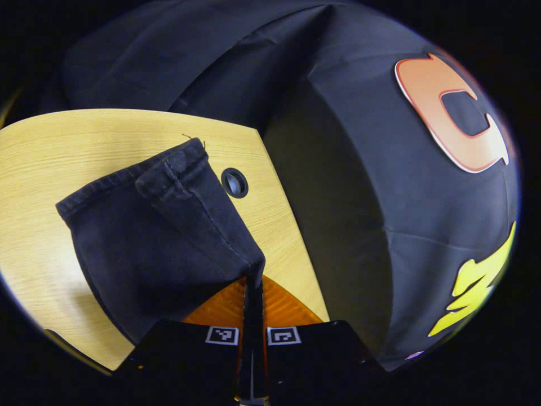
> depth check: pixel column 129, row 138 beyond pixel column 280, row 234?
no
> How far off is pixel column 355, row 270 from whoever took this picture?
roughly 29.1 centimeters
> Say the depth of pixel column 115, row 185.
roughly 11.9 centimeters
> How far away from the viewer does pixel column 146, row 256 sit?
roughly 12.0 centimeters
